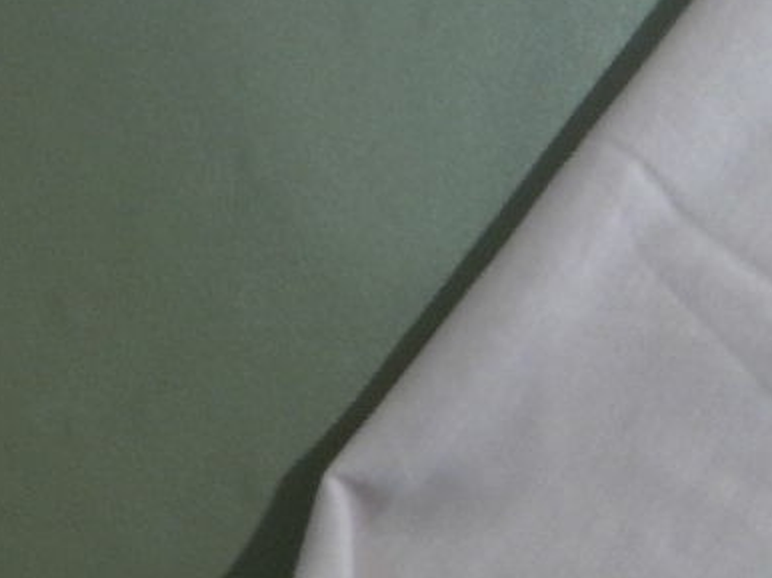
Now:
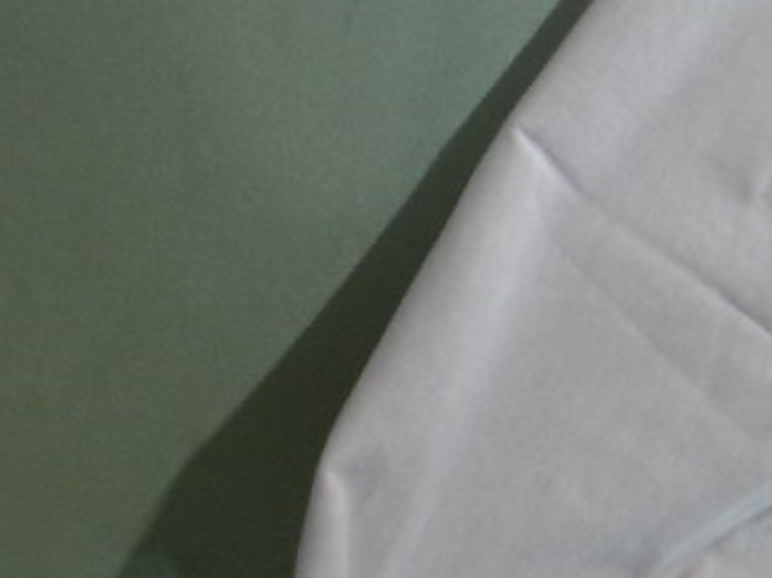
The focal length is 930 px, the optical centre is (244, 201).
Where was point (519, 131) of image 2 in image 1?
[605, 141]
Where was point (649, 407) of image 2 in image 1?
[753, 454]
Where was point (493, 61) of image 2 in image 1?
[584, 62]
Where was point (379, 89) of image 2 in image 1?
[456, 91]
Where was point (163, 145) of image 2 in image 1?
[215, 148]
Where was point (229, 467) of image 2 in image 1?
[280, 509]
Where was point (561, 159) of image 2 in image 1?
[659, 173]
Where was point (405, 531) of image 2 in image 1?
out of view
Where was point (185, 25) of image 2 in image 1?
[242, 16]
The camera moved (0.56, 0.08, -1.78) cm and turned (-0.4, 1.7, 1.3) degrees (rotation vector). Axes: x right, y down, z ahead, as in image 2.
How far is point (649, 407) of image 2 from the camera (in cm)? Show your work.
Same point in image 1: (753, 454)
Lens distortion: small
With the camera's turn undone = (753, 454) rotated by (0.4, -1.7, -1.3) degrees = (722, 432)
Disparity in x = 722 - 649 = 73 px
Pixels from centre = 722 - 244 = 478 px
Depth = (focal length × move right - pixels from centre × move ahead) / disparity = (930 × 0.56 - 478 × (-1.78)) / 73 = (520.8 - (-850.84)) / 73 = 1371.64 / 73 = 18.8 cm
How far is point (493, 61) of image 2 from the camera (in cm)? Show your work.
Same point in image 1: (584, 62)
Lens distortion: small
With the camera's turn undone = (584, 62) rotated by (0.4, -1.7, -1.3) degrees = (550, 50)
Disparity in x = 550 - 493 = 57 px
Pixels from centre = 550 - 244 = 306 px
Depth = (focal length × move right - pixels from centre × move ahead) / disparity = (930 × 0.56 - 306 × (-1.78)) / 57 = (520.8 - (-544.68)) / 57 = 1065.48 / 57 = 18.7 cm
